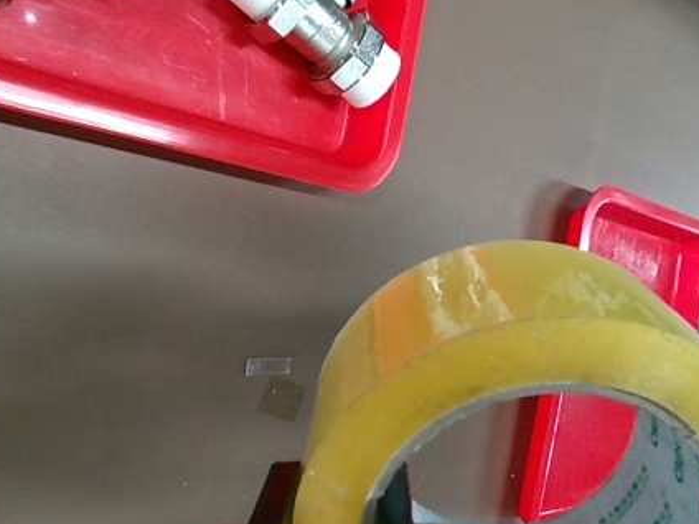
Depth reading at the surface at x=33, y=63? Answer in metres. about 0.302 m
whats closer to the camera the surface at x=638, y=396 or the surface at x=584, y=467 the surface at x=638, y=396
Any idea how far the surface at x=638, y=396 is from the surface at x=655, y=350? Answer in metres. about 0.011 m
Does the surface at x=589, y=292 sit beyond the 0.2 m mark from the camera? no
